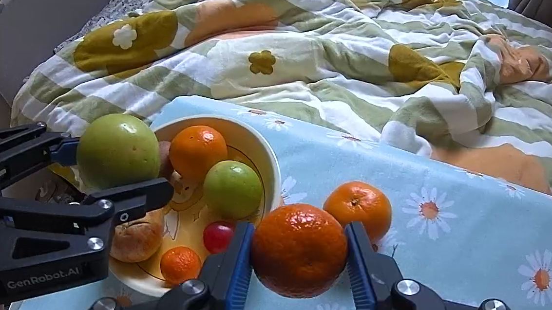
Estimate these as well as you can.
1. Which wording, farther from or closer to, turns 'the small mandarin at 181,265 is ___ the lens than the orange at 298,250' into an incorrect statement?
Closer to.
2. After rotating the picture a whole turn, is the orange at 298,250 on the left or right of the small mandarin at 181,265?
Right.
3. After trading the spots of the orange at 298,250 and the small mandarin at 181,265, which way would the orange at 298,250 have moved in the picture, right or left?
Left.
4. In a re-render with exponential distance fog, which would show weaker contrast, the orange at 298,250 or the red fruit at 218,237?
The red fruit.
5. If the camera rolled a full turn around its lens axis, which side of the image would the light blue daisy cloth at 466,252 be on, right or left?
Right.
